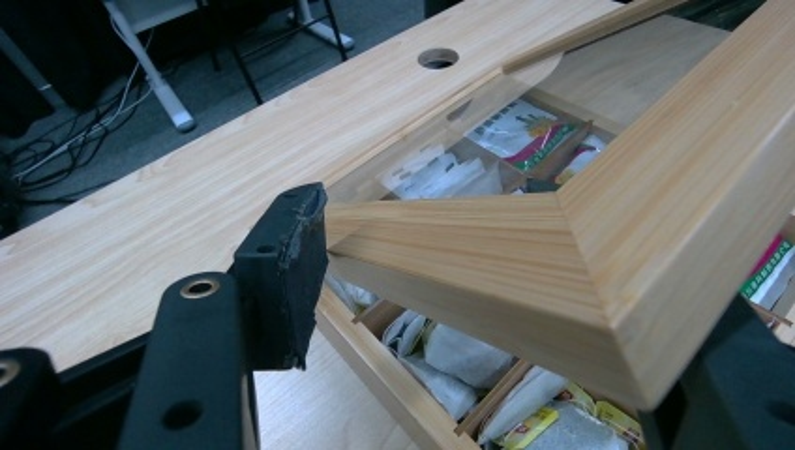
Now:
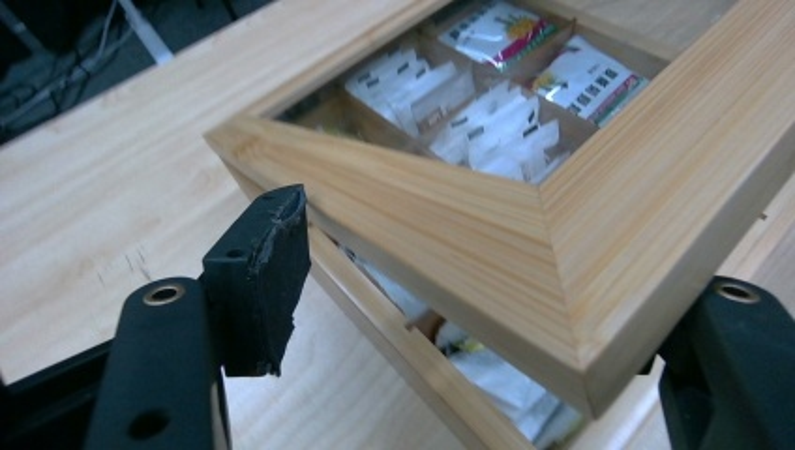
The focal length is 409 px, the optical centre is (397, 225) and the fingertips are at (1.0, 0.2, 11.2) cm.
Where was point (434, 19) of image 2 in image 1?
[460, 116]
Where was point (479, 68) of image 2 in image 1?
[504, 166]
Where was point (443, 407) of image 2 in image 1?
out of view
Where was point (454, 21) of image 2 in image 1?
[479, 118]
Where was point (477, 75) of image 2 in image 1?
[503, 172]
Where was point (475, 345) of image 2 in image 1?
[516, 443]
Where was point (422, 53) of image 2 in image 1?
[450, 148]
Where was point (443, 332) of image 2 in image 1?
[486, 431]
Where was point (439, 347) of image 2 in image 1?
[479, 444]
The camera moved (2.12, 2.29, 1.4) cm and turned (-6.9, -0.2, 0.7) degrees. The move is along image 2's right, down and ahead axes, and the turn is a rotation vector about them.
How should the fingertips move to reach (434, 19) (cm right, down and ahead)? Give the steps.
Same point in image 1: (460, 116)
Lens distortion: small
Without the rotation = (460, 116) rotated by (6.9, 0.2, -0.7) degrees = (462, 60)
Shift in y = 60 - 19 = 41 px
Pixels from centre = 60 - 225 = -165 px
Depth = (focal length * move down - pixels from centre * move ahead) / shift = (409 * 2.29 - (-165) * 1.4) / 41 = (936.61 - (-231)) / 41 = 1167.61 / 41 = 28.5 cm
Right of the camera ≈ 2.5 cm
Down from the camera ≈ -14.5 cm
Offset = (right, down, depth) - fingertips = (2.5, -14.5, 28.5) - (1.0, 0.2, 11.2) = (1.5, -14.7, 17.3) cm
Between the fingers? no
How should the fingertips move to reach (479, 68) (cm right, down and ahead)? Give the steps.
Same point in image 1: (504, 166)
Lens distortion: small
Without the rotation = (504, 166) rotated by (6.9, 0.2, -0.7) degrees = (507, 113)
Shift in y = 113 - 68 = 45 px
Pixels from centre = 113 - 225 = -112 px
Depth = (focal length * move down - pixels from centre * move ahead) / shift = (409 * 2.29 - (-112) * 1.4) / 45 = (936.61 - (-156.8)) / 45 = 1093.41 / 45 = 24.3 cm
Right of the camera = (x - centre x) * depth / focal length = (479 - 397) * 24.3 / 409 = 4.9 cm
Down from the camera = (y - centre y) * depth / focal length = (68 - 225) * 24.3 / 409 = -9.3 cm
Offset = (right, down, depth) - fingertips = (4.9, -9.3, 24.3) - (1.0, 0.2, 11.2) = (3.9, -9.5, 13.1) cm
Between the fingers? no
